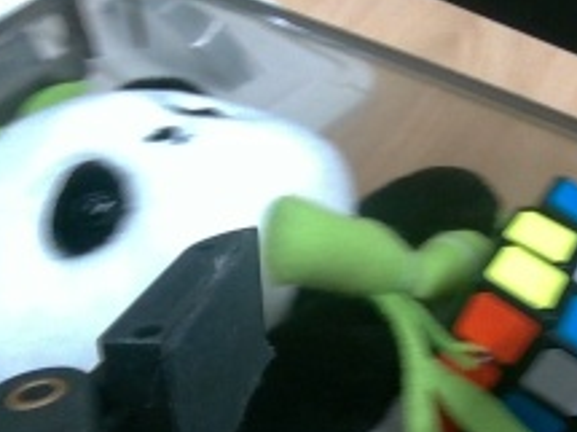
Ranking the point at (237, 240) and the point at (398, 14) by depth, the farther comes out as the point at (398, 14).
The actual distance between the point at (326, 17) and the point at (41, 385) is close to 43 cm.
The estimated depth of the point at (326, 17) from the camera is 46 cm.
